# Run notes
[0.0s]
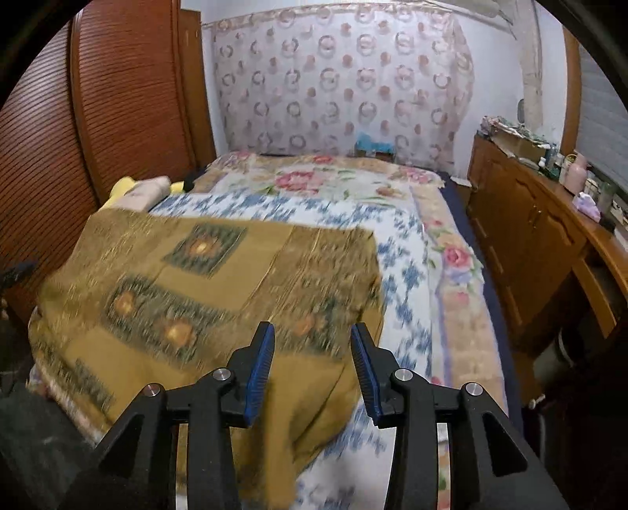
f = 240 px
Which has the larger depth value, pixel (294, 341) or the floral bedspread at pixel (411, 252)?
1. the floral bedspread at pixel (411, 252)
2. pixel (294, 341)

1

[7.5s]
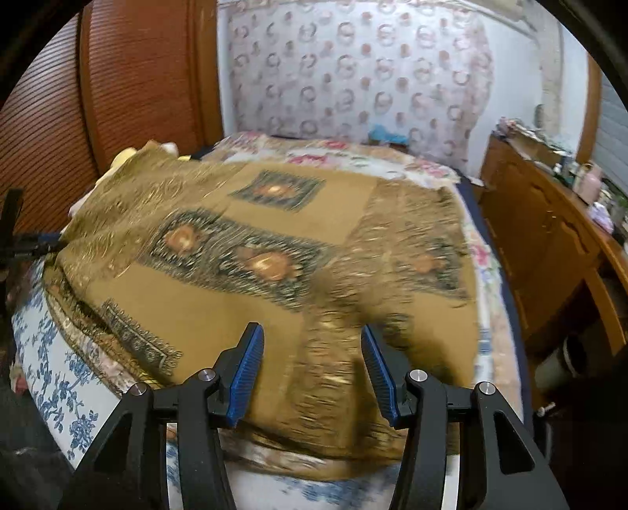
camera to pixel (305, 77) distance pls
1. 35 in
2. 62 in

2

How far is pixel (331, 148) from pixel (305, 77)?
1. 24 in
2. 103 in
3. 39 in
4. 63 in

3

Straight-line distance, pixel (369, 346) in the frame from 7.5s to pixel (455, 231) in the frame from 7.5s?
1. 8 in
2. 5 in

1

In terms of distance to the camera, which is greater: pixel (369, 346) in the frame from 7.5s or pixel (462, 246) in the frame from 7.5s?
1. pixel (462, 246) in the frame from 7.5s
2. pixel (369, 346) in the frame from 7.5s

1

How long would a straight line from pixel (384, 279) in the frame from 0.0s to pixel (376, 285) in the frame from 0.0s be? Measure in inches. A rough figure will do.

1 in

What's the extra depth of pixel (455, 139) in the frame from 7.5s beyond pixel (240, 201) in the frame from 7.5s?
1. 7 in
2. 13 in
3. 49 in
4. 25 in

3

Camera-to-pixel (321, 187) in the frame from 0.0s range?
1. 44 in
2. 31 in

1

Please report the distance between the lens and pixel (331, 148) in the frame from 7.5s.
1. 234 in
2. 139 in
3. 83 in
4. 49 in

4

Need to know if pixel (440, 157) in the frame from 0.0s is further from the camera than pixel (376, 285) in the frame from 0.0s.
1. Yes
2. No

1

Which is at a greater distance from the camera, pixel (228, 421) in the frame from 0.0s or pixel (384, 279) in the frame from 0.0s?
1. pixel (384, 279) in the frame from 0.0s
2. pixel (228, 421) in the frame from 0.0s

1

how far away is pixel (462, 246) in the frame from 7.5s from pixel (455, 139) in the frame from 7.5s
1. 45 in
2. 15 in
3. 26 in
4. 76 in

4

